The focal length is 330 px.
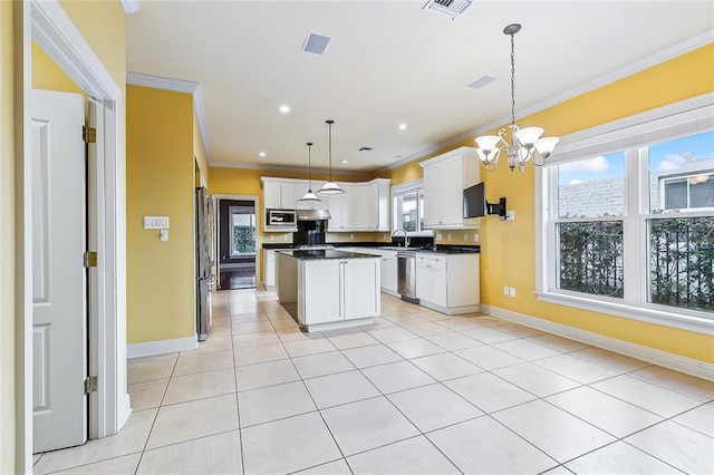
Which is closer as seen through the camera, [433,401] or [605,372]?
[433,401]

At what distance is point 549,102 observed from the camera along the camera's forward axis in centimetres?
382

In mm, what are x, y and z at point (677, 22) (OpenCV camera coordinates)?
(2408, -1613, 2443)

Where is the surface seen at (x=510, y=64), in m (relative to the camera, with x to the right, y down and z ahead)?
(1.43, -1.62, 3.04)

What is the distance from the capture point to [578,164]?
3.71 meters

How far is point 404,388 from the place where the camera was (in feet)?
8.29

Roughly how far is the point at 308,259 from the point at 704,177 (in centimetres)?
381

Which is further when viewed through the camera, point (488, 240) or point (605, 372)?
point (488, 240)

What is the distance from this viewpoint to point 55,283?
1776mm

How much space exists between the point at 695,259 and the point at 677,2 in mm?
2038

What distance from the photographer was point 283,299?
18.6ft

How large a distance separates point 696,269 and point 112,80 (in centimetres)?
463

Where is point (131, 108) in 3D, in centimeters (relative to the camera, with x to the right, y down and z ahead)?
(-224, -128, 322)

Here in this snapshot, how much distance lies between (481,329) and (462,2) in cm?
341

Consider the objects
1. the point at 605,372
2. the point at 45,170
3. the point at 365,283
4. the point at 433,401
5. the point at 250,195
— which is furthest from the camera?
the point at 250,195

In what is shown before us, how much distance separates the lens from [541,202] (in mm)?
3949

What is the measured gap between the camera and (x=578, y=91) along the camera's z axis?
3.52 m

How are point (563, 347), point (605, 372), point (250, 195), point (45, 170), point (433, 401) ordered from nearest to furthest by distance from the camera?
point (45, 170), point (433, 401), point (605, 372), point (563, 347), point (250, 195)

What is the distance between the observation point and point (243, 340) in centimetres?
370

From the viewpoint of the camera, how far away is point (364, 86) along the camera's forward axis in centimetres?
350

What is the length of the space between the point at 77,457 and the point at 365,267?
9.98ft

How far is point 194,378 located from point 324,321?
1.58m
